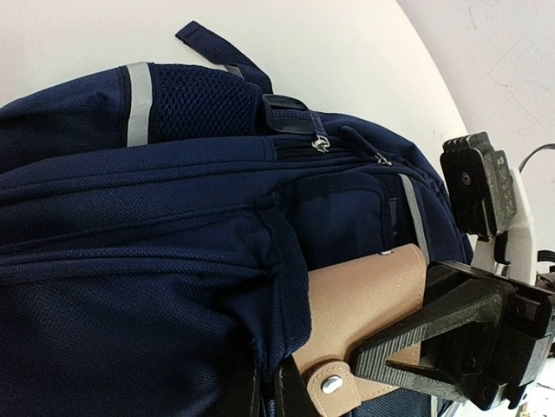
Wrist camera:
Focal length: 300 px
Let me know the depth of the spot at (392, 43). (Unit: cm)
about 38.2 cm
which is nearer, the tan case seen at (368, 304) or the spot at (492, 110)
the tan case seen at (368, 304)
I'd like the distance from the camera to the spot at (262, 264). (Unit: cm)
about 11.0 cm
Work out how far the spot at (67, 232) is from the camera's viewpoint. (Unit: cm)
about 9.2 cm
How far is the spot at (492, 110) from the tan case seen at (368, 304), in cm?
about 54.8 cm
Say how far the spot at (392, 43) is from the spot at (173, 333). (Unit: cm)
about 46.5 cm
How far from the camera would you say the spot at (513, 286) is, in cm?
about 11.2 cm
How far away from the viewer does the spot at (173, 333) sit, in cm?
about 9.2 cm
